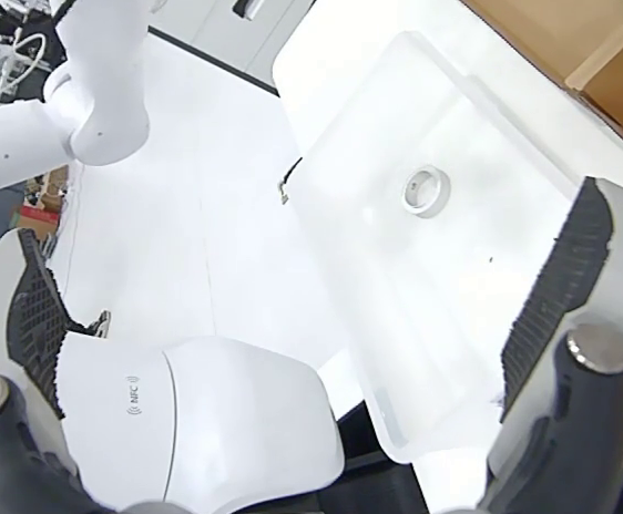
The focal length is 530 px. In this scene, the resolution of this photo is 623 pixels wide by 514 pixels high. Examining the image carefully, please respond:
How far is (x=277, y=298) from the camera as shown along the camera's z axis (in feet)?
6.643

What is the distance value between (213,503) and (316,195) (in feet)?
0.981

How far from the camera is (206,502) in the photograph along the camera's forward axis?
1.572 feet

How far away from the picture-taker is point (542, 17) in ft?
1.472

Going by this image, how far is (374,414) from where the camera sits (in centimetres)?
38.2

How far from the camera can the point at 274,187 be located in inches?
88.67

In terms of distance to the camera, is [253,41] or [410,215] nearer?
[410,215]

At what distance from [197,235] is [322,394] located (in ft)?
7.371

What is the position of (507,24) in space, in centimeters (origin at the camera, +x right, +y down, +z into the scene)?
(18.0, -21.9, 47.9)

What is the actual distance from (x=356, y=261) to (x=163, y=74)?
3.851 meters

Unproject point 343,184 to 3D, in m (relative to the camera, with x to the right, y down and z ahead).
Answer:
(0.025, -0.077, 0.570)

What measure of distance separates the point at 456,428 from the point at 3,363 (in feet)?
1.241

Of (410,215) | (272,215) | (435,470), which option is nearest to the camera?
(435,470)

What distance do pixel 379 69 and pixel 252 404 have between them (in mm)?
345

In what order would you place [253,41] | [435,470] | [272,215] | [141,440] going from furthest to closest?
[272,215] → [253,41] → [141,440] → [435,470]

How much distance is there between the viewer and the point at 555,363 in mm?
77

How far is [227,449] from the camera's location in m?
0.502

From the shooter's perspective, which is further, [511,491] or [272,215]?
[272,215]

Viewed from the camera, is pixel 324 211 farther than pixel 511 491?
Yes

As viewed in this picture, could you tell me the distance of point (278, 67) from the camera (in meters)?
0.848

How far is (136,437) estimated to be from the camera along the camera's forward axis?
474 mm

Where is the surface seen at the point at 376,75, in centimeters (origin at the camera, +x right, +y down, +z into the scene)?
(5.1, -16.3, 46.6)

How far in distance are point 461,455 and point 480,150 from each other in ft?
0.846
